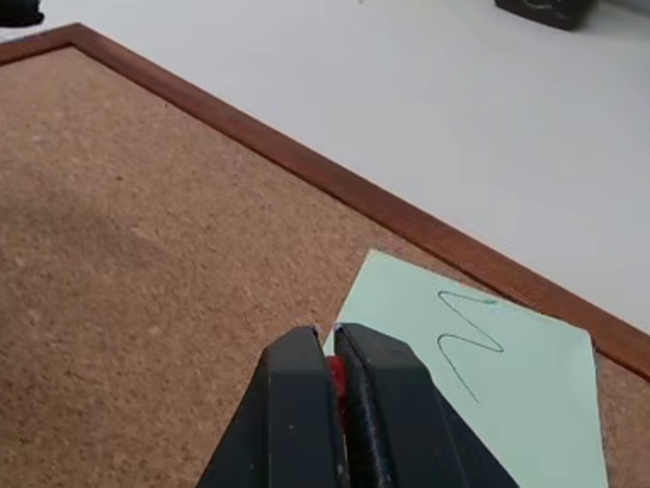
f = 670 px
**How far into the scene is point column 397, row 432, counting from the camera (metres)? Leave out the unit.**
0.070

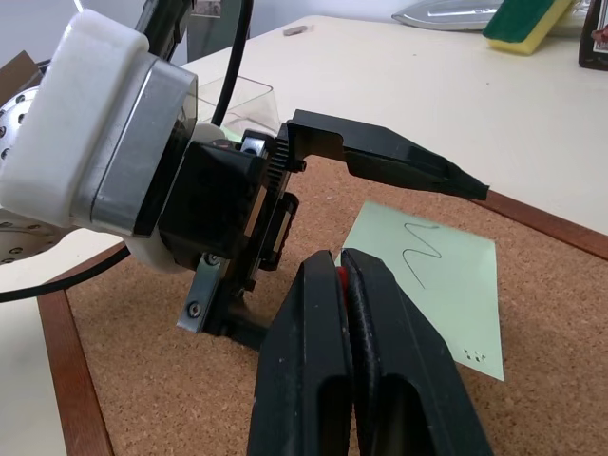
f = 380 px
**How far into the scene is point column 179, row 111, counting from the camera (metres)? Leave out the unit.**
0.089

